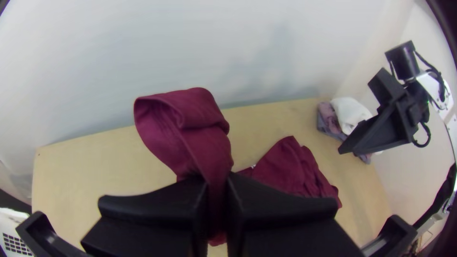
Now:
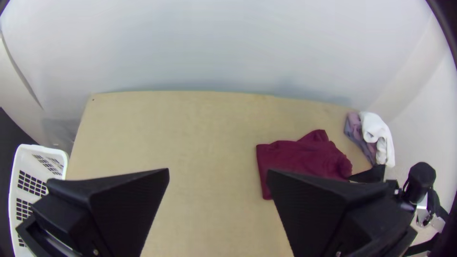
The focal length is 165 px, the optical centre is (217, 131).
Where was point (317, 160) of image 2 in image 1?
[289, 178]
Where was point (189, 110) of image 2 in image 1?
[125, 151]
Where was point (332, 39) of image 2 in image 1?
[283, 24]
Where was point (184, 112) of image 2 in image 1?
[121, 155]
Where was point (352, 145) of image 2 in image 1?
[330, 141]
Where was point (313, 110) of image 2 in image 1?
[276, 113]
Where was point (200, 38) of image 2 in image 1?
[115, 65]
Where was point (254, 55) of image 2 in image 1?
[186, 68]
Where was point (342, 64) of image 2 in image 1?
[301, 52]
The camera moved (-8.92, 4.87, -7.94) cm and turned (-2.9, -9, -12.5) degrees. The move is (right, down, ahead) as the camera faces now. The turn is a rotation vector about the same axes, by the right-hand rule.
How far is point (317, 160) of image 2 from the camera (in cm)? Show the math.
In image 1: (289, 178)
Lens distortion: too large to triangulate
Depth by eye ≈ 39.2 cm
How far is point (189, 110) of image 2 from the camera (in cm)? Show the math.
In image 1: (125, 151)
Lens distortion: too large to triangulate
Depth by eye ≈ 46.6 cm
